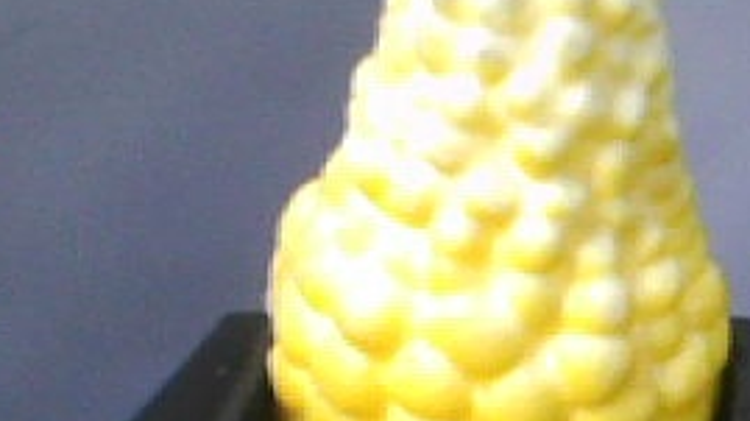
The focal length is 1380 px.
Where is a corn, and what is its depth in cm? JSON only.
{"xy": [497, 305], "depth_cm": 9.9}
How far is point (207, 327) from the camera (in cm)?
110.4
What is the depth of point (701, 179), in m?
0.922
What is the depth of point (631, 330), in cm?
10.2
